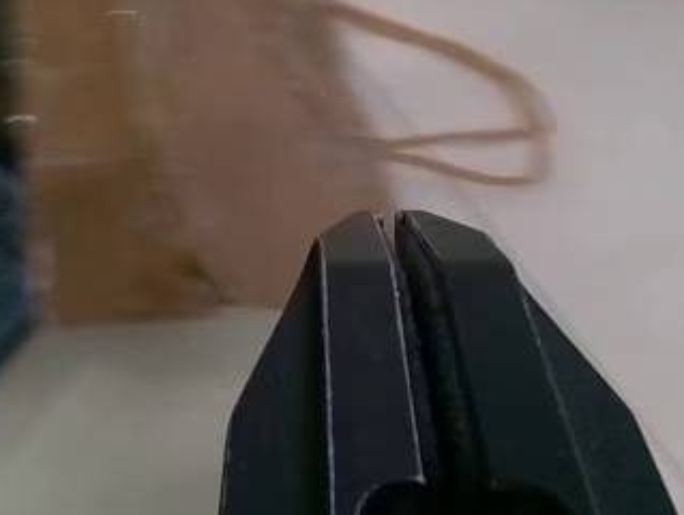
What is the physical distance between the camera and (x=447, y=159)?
1.181 ft

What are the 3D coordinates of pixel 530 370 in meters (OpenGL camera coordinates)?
(0.015, -0.009, -0.068)

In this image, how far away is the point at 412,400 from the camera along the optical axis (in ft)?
0.216

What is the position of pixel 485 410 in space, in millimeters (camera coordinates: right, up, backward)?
(10, -11, -64)

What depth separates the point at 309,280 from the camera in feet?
0.261

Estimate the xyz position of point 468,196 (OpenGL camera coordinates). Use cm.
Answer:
(5.2, 2.6, -35.5)

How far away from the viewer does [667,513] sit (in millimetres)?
63

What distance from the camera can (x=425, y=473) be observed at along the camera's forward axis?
6.2 centimetres

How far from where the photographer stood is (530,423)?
0.064 m

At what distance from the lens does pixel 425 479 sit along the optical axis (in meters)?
0.062

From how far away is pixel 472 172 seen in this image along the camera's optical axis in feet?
1.192

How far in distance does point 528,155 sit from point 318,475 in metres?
0.343

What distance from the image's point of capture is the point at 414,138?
1.170 ft
